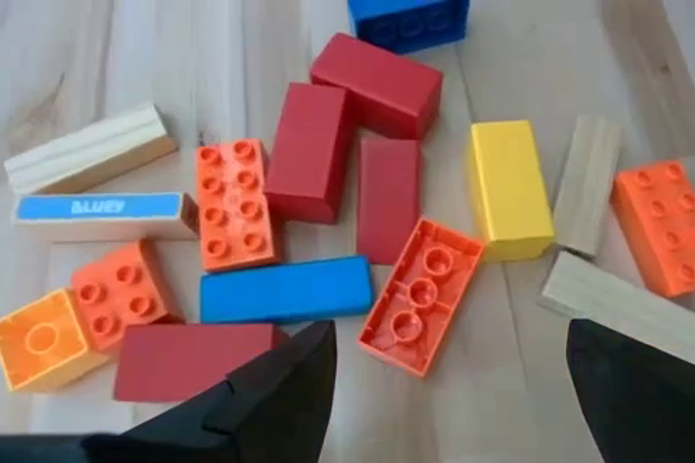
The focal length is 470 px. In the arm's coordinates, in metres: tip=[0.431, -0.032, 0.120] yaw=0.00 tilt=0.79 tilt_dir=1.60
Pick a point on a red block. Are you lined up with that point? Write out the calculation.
Red block: at (393, 85)
Going straight down, the gripper lands at: (438, 407)
Error right in the image ~ -0.019 m
Error up in the image ~ 0.144 m
Image right, in the arm's axes = (cos(yaw), sin(yaw)) = (cos(0.00), sin(0.00)) = (1.000, 0.000)
Image up, in the arm's axes = (-sin(yaw), cos(yaw)) = (0.000, 1.000)
Move = error right * image right + error up * image up = -0.019 * (1.000, 0.000) + 0.144 * (0.000, 1.000) = (-0.019, 0.144) m
New position = tip + move = (0.431, -0.032) + (-0.019, 0.144) = (0.412, 0.112) m
Length of the move = sqrt((-0.019)**2 + 0.144**2) = 0.145 m
Lined up (within 0.02 m)? 0.145 >= 0.02, so no
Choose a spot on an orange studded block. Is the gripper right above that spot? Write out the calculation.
Orange studded block: at (122, 291)
Going straight down, the gripper lands at: (438, 407)
Error right in the image ~ -0.136 m
Error up in the image ~ 0.045 m
Image right, in the arm's axes = (cos(yaw), sin(yaw)) = (cos(0.00), sin(0.00)) = (1.000, 0.000)
Image up, in the arm's axes = (-sin(yaw), cos(yaw)) = (0.000, 1.000)
Move = error right * image right + error up * image up = -0.136 * (1.000, 0.000) + 0.045 * (0.000, 1.000) = (-0.136, 0.045) m
New position = tip + move = (0.431, -0.032) + (-0.136, 0.045) = (0.295, 0.013) m
Length of the move = sqrt((-0.136)**2 + 0.045**2) = 0.143 m
Lined up (within 0.02 m)? 0.143 >= 0.02, so no
